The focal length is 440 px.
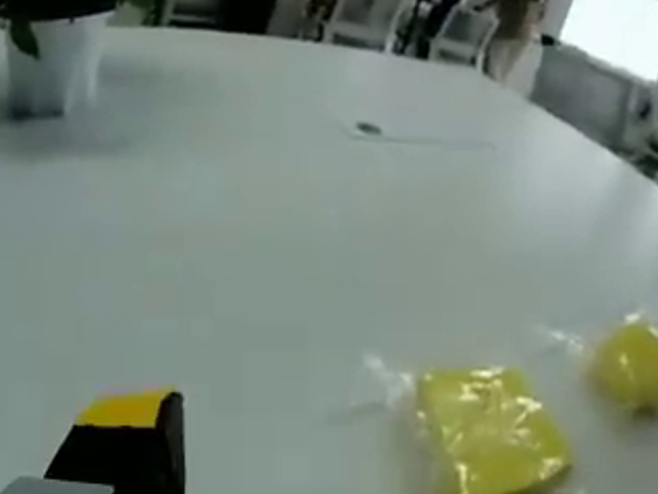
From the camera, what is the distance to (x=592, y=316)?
36.6cm

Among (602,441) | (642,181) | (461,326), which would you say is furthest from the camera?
(642,181)

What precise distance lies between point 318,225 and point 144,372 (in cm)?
21.9

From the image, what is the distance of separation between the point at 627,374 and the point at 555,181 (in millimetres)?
460

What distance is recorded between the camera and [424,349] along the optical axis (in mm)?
308

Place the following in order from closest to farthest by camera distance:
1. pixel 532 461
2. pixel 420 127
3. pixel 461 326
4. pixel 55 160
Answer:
pixel 532 461, pixel 461 326, pixel 55 160, pixel 420 127

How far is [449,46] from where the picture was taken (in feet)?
9.853

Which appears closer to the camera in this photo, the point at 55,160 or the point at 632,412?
the point at 632,412

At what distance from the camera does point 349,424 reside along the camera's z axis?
0.249 metres

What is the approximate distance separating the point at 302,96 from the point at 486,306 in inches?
19.01

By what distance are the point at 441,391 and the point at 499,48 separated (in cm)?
358.8

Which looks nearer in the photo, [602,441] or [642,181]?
[602,441]

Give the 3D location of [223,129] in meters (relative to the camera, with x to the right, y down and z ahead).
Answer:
(-0.138, -0.142, 0.532)

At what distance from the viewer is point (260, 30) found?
2575 millimetres

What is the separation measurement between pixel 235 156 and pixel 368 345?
28.0 cm

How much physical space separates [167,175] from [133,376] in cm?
23.7

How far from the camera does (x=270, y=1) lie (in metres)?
2.458

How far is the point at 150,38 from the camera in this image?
0.821m

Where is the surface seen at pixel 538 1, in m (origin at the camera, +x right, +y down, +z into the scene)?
(1.621, -1.990, 2.849)

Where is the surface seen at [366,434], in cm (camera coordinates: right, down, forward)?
(1.7, 11.2, 24.5)

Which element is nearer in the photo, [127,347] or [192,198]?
[127,347]

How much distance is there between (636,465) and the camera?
229mm

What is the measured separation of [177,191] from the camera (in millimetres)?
405
